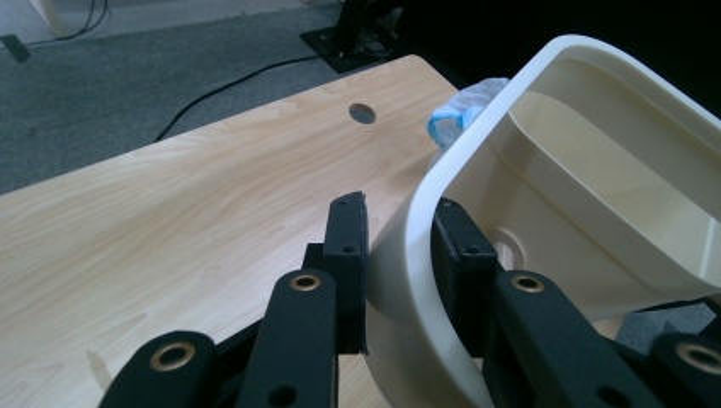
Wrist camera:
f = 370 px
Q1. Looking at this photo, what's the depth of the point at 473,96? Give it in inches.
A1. 20.6 in

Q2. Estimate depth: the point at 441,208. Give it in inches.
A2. 3.8 in

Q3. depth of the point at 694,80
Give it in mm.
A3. 1024 mm

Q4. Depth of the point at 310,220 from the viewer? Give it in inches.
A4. 19.0 in

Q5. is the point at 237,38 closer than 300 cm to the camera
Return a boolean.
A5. true

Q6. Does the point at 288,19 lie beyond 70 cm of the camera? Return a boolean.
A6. true

